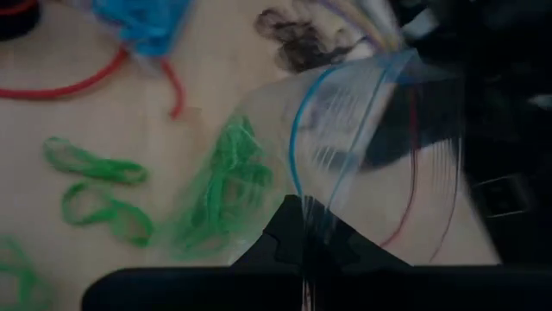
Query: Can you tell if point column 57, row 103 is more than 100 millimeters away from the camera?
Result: yes
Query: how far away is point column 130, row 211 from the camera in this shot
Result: 185 millimeters
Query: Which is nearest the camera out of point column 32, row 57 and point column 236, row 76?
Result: point column 32, row 57
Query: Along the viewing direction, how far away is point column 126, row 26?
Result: 209 millimeters
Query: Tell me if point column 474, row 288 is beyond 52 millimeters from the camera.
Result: no
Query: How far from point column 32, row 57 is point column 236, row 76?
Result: 152 millimeters
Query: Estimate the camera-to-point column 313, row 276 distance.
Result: 82 millimeters
